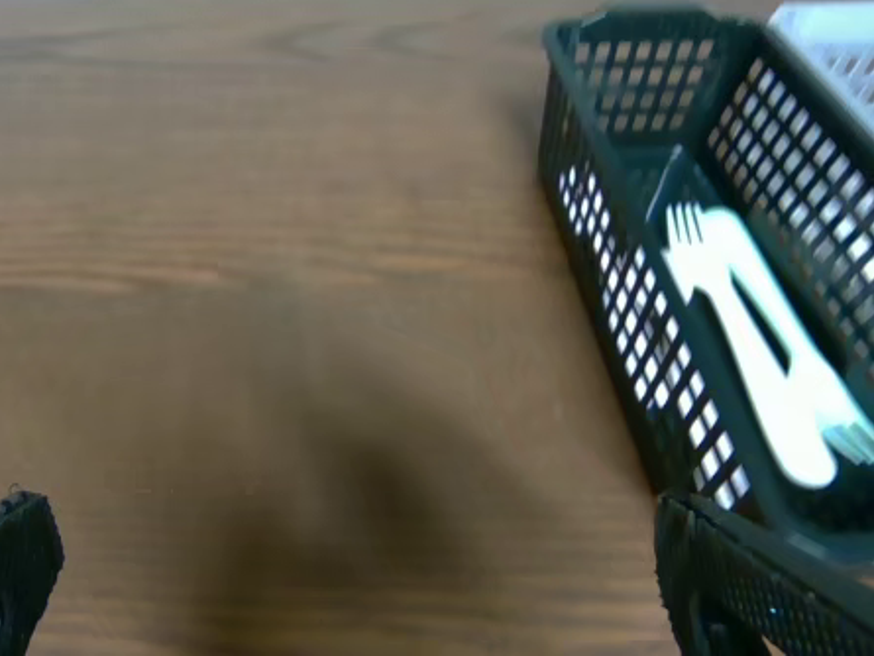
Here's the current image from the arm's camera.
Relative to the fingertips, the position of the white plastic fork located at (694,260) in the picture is higher.
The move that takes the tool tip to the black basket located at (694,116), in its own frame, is 21.4cm right, 0.3cm up and 33.2cm forward.
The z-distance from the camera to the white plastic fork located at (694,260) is 34.1cm.
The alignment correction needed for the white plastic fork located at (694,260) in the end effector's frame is 18.7cm right and 5.7cm down.
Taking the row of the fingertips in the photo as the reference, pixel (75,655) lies below it.
